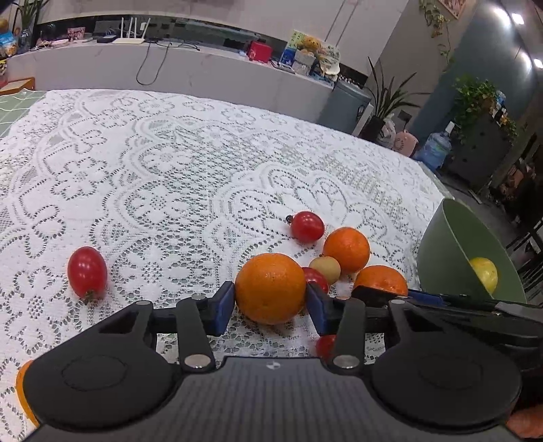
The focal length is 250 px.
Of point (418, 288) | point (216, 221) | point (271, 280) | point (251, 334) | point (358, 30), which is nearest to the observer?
point (271, 280)

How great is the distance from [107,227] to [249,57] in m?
1.659

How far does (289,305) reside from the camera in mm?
142

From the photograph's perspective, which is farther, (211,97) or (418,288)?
(211,97)

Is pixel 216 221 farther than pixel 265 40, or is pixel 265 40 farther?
pixel 265 40

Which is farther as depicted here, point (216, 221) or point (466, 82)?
point (466, 82)

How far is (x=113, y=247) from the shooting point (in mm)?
169

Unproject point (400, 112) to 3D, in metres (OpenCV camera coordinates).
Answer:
(1.255, -1.128, 2.072)

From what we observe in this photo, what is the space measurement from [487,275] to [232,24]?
1.851 meters

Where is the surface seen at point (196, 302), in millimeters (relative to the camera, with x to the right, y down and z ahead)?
(-34, 33, 106)

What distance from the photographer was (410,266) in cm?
28.2

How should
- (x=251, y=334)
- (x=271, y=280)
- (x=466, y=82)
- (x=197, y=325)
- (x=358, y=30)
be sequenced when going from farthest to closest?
(x=466, y=82), (x=358, y=30), (x=251, y=334), (x=271, y=280), (x=197, y=325)

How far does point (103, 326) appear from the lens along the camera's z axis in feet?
0.232

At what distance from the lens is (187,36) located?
1306 mm

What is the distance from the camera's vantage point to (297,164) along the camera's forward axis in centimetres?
34.6

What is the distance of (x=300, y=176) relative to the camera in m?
0.325

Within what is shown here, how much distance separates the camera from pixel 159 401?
43 millimetres

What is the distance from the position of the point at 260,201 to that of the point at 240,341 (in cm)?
15.0

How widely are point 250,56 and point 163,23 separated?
66.8 cm

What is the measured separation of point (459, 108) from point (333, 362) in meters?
3.013

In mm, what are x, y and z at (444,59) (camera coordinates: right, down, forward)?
(1629, -1597, 1589)

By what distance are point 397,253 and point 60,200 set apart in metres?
0.374

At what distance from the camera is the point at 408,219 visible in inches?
14.29
